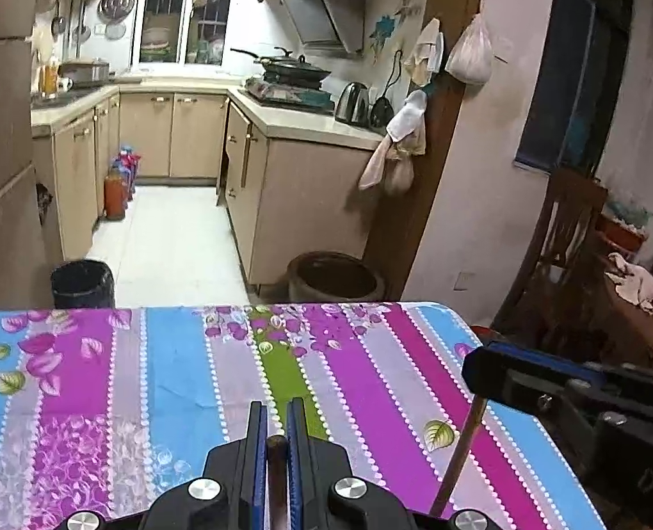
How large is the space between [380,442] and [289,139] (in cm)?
125.7

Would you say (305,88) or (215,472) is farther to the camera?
(305,88)

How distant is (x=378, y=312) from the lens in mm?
588

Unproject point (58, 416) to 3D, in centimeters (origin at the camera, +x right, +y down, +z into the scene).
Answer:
(-26.2, 14.5, 30.1)

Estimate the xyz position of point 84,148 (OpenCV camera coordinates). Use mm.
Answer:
(-1114, -587, 1557)

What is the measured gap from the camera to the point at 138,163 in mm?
2626

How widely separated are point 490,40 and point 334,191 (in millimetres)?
881

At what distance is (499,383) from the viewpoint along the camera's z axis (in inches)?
5.11

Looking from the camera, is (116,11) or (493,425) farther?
(116,11)

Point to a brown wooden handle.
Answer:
(276, 519)

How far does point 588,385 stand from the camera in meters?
0.097

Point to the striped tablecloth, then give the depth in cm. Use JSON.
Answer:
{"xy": [161, 384], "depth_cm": 37.6}

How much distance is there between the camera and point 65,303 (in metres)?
1.134

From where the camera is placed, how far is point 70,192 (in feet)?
4.678

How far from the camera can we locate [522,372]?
0.403 ft

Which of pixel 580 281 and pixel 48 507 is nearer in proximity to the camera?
pixel 48 507

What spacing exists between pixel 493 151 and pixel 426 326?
43.54 inches

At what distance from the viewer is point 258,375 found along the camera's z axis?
0.424m

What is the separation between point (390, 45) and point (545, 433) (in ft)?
5.633
